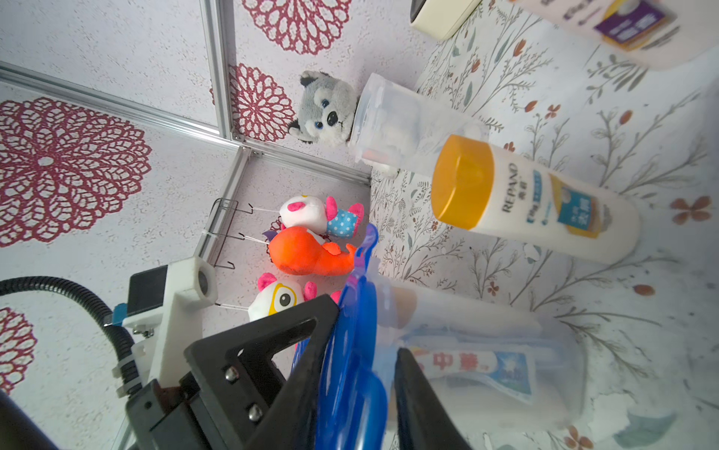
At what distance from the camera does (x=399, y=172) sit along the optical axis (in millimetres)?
519

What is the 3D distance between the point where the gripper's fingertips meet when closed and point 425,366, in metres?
0.05

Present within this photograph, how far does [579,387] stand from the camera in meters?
0.15

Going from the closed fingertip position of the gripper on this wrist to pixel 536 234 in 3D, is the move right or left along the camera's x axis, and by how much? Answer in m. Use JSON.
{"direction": "right", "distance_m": 0.090}

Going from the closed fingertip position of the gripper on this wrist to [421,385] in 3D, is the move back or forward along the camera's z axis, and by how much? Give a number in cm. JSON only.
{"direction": "back", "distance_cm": 2.1}

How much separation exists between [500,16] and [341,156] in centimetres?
51.2

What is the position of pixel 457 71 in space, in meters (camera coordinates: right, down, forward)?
(0.151, -0.207, 0.374)

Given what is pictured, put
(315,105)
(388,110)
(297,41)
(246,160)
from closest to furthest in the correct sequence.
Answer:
(388,110)
(315,105)
(297,41)
(246,160)

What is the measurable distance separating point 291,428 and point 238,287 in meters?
0.55

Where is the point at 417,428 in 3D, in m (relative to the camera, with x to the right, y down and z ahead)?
(0.015, 0.048, 0.063)

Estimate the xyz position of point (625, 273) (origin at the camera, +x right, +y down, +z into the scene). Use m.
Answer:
(0.153, 0.028, 0.143)

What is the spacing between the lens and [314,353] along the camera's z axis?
90mm

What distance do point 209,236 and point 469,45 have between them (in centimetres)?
60.1

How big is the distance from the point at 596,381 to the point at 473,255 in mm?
130

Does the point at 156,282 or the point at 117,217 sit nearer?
the point at 156,282

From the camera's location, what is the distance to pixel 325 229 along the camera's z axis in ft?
2.02

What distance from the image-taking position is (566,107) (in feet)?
0.65

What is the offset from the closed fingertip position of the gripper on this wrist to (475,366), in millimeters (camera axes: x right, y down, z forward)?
(63, 22, 38)

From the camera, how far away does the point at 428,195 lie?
1.249 ft

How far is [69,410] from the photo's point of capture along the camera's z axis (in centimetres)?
40.6

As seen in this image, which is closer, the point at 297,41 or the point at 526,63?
the point at 526,63

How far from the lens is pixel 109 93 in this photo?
0.65 metres

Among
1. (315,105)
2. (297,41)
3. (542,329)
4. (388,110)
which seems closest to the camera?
(542,329)

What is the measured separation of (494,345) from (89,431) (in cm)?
62.1

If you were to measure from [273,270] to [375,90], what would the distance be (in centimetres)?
45.9

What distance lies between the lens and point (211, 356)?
120 mm
